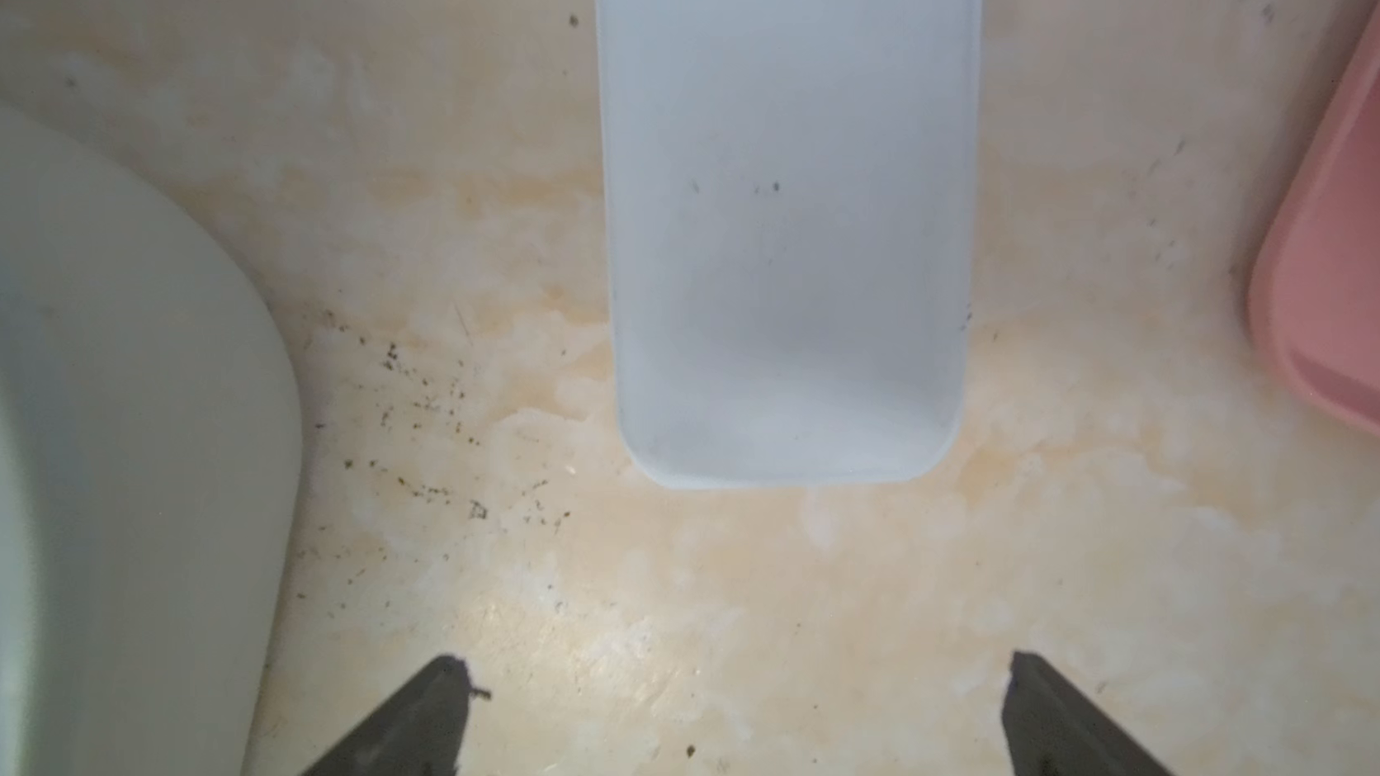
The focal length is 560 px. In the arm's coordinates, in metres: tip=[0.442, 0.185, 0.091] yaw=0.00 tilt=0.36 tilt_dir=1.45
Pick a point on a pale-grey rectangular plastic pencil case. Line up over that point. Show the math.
Pale-grey rectangular plastic pencil case: pixel (784, 169)
Where the gripper would land: (732, 494)
Offset right in the image ≈ 0.011 m
Offset up in the image ≈ 0.084 m
Image right, in the arm's axes = (cos(yaw), sin(yaw)) = (cos(0.00), sin(0.00)) = (1.000, 0.000)
Image up, in the arm's axes = (-sin(yaw), cos(yaw)) = (0.000, 1.000)
Move = offset right · image right + offset up · image up = 0.011 · (1.000, 0.000) + 0.084 · (0.000, 1.000) = (0.011, 0.084) m
New position = tip + move = (0.442, 0.185) + (0.011, 0.084) = (0.453, 0.269) m
Distance to move = √(0.011² + 0.084²) = 0.085 m
Already lined up (within 0.02 m)? 0.085 ≥ 0.02, so no
